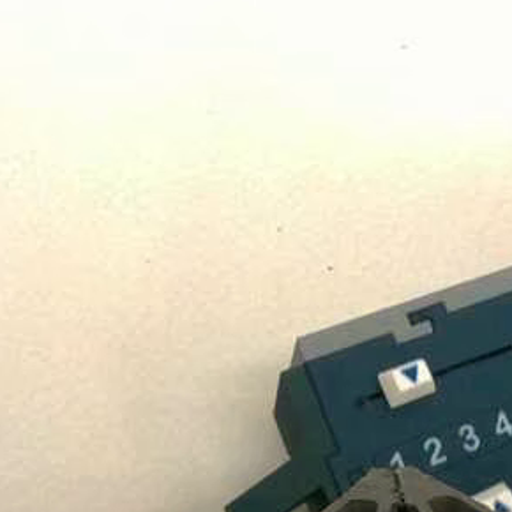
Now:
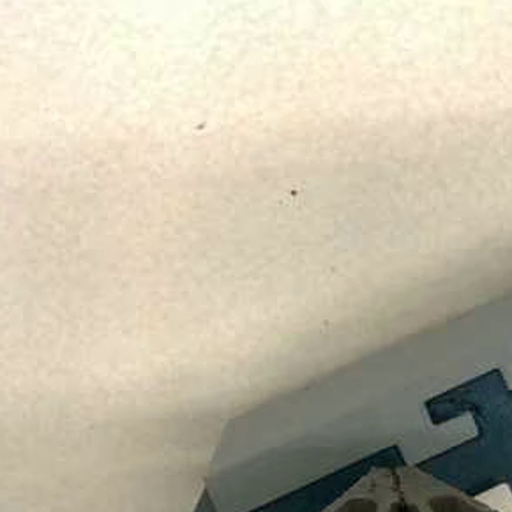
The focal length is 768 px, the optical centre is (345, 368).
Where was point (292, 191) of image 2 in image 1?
[330, 267]
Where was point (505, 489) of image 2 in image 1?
[443, 359]
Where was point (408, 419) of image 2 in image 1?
[399, 321]
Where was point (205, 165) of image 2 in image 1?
[282, 249]
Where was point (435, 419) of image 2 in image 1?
[411, 322]
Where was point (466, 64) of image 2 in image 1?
[431, 210]
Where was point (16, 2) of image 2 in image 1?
[187, 160]
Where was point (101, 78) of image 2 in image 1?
[228, 200]
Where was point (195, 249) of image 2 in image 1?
[271, 293]
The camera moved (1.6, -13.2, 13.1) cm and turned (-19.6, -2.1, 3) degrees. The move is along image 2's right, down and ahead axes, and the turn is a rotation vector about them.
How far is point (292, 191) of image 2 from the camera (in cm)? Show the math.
Same point in image 1: (330, 267)
Lens distortion: small
With the camera's turn undone = (330, 267) rotated by (19.6, 2.1, -3) degrees = (345, -24)
Shift in y = -24 − 191 = -215 px
Pixels from centre = -24 − 368 = -392 px
Depth = (focal length × move down − pixels from centre × move ahead) ÷ shift = (768 × (-13.2) − (-392) × 13.1) ÷ (-215) = (-10137.6 − (-5135.2)) ÷ (-215) = -5002.4 ÷ (-215) = 23.3 cm
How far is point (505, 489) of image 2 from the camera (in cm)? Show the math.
Same point in image 1: (443, 359)
Lens distortion: small
With the camera's turn undone = (443, 359) rotated by (19.6, 2.1, -3) degrees = (472, 77)
Shift in y = 77 − 489 = -412 px
Pixels from centre = 77 − 368 = -291 px
Depth = (focal length × move down − pixels from centre × move ahead) ÷ shift = (768 × (-13.2) − (-291) × 13.1) ÷ (-412) = (-10137.6 − (-3812.1)) ÷ (-412) = -6325.5 ÷ (-412) = 15.4 cm
